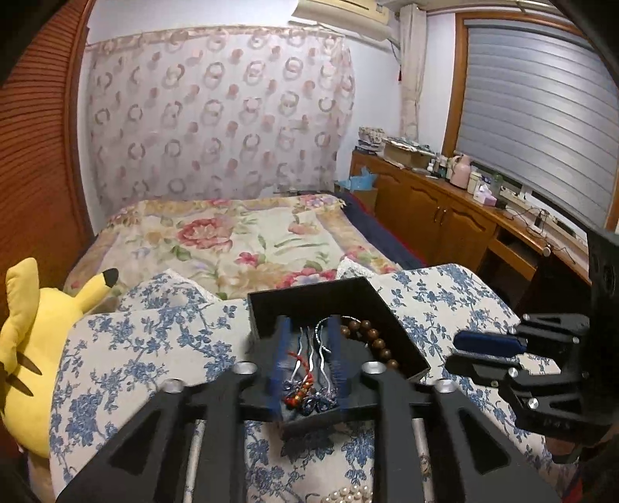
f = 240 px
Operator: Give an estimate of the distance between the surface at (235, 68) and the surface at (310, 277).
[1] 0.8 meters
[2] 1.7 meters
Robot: 2
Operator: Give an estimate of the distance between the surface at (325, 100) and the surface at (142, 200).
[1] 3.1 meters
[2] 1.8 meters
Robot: 2
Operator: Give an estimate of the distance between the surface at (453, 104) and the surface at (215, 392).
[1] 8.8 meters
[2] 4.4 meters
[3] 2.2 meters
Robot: 3
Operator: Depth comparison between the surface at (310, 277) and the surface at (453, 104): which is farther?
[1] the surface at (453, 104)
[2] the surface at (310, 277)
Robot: 1
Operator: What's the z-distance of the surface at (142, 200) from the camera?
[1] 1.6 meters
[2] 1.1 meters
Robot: 1
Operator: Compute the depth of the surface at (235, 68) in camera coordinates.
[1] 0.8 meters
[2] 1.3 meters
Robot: 2
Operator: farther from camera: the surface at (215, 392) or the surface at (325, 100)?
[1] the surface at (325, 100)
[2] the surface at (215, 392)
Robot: 1
